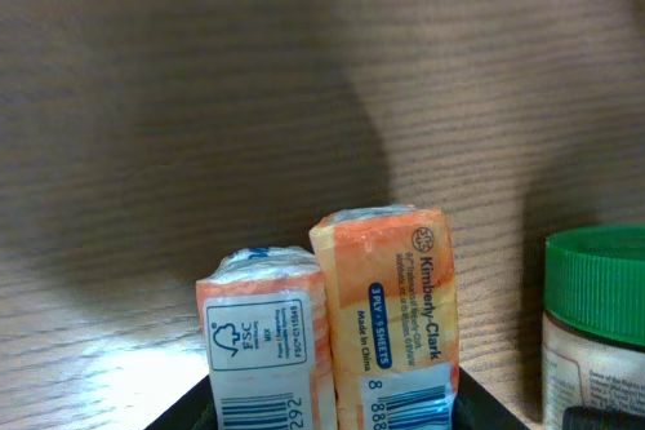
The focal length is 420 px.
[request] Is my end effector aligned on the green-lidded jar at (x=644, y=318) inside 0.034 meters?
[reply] no
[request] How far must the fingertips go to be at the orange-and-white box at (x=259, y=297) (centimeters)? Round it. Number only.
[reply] 4
